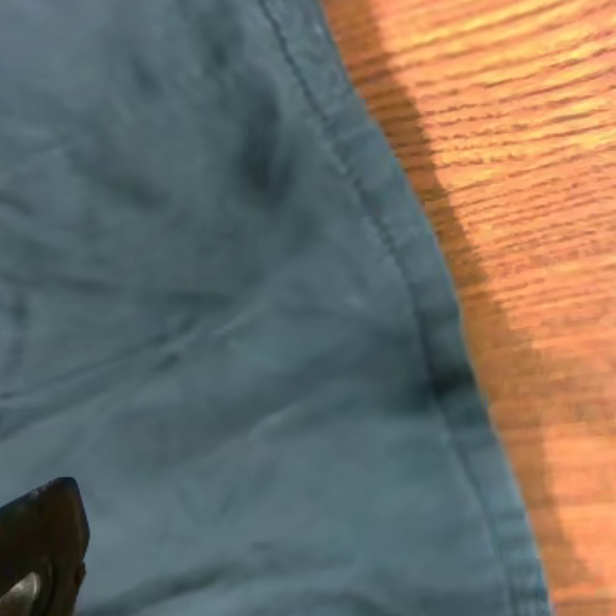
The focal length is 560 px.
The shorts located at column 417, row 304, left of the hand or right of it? right
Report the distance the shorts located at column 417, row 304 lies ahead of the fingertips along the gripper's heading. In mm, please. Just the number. 62
